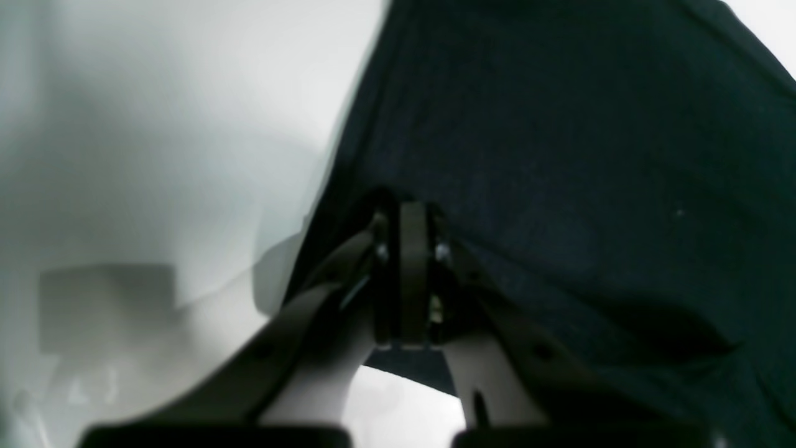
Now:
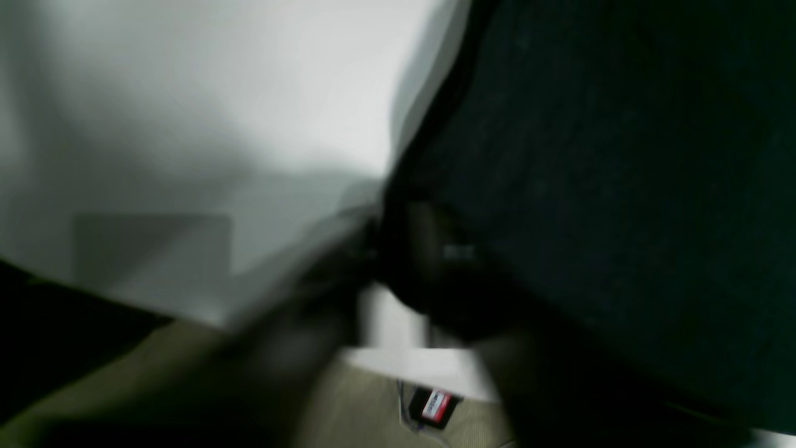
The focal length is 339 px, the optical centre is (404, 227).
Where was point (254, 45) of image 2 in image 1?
out of view
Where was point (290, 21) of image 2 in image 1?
out of view
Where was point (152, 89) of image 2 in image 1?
out of view
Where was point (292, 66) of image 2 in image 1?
out of view
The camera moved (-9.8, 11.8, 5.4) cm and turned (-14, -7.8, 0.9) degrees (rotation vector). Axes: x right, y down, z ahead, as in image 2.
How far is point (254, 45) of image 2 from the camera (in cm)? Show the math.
Same point in image 1: out of view, so can't triangulate
Depth by eye ≈ 10.8 cm
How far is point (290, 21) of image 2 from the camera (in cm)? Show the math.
Same point in image 1: out of view, so can't triangulate
Depth by eye ≈ 10.8 cm
